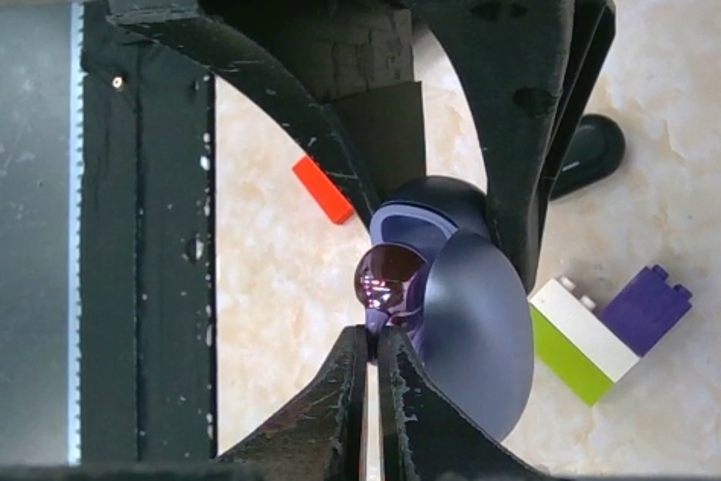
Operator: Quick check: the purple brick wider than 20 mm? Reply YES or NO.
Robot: YES
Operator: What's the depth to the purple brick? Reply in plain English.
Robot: Measured from the camera, the purple brick is 351 mm away.
